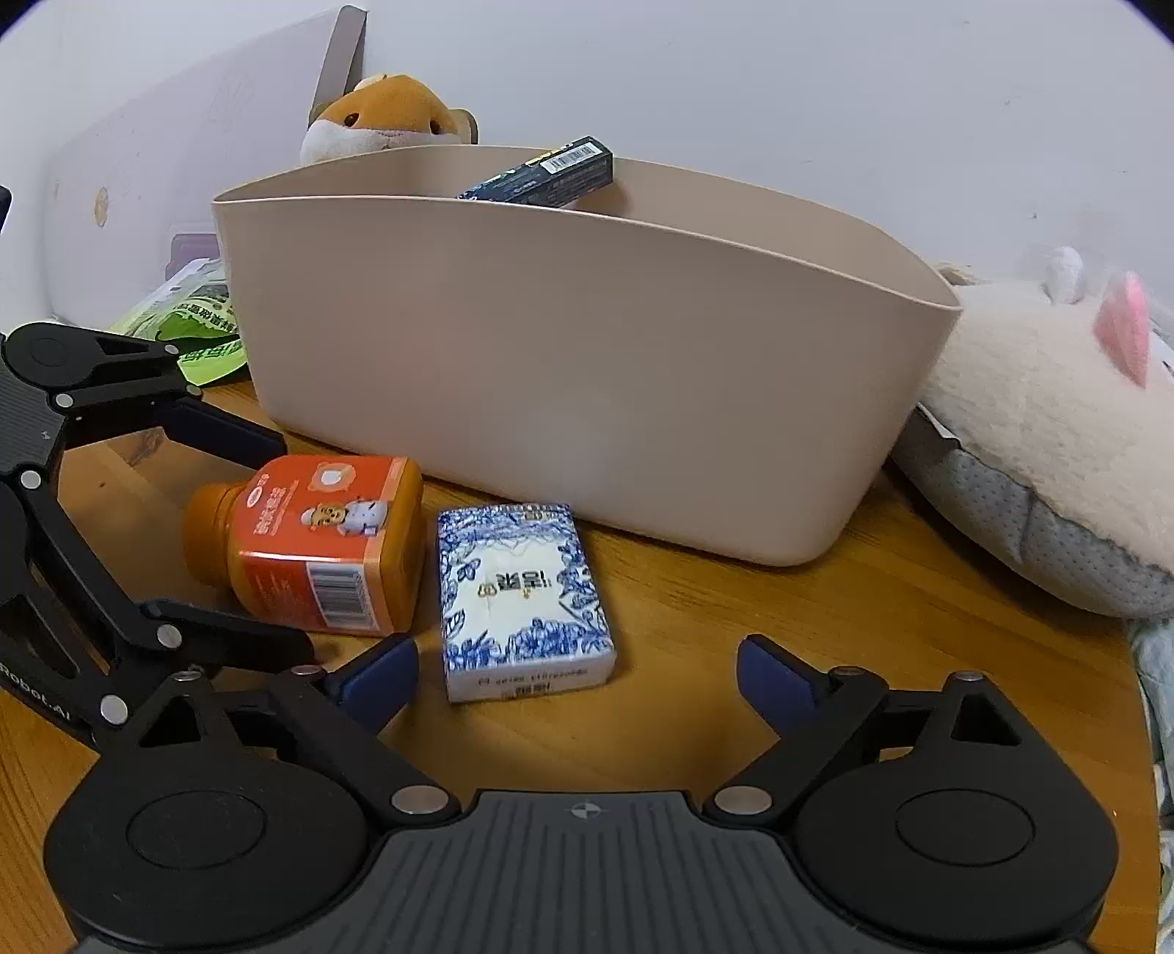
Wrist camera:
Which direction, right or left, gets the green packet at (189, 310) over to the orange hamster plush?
right
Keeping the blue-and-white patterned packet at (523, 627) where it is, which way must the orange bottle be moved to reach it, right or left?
right
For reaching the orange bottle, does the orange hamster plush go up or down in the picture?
down
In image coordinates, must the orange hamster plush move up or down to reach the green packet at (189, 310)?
down
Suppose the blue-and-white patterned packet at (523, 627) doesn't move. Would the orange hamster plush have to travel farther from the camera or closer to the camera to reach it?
closer
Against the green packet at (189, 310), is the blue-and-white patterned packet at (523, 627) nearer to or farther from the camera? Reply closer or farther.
closer
